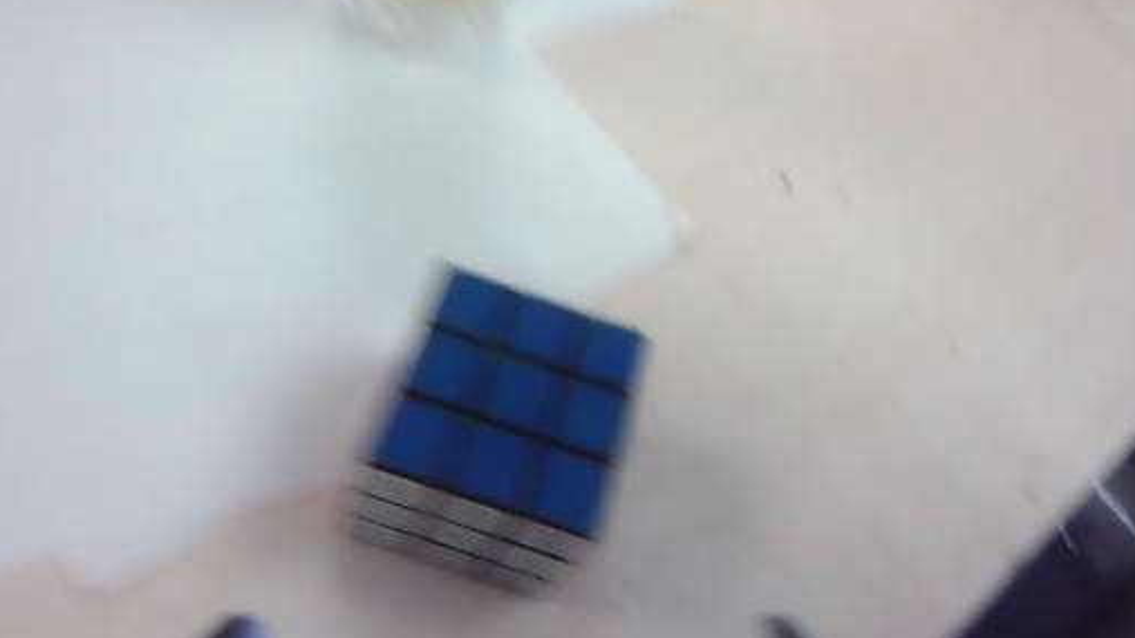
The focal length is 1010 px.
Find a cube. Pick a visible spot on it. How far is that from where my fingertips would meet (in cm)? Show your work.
Where the fingertips would meet: pixel (506, 631), depth ~ 9.5 cm
Cube: pixel (493, 457), depth ~ 23.4 cm
Forward = object depth - fingertip depth = 23.4 - 9.5 = 13.9 cm
Right of the fingertips ~ -1.7 cm
Down from the fingertips ~ 1.6 cm
Distance = sqrt(forward**2 + right**2 + down**2) = sqrt(13.9**2 + (-1.7)**2 + 1.6**2) = 14.1 cm
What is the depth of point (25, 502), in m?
0.256
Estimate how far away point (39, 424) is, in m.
0.267
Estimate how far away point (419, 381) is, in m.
0.240
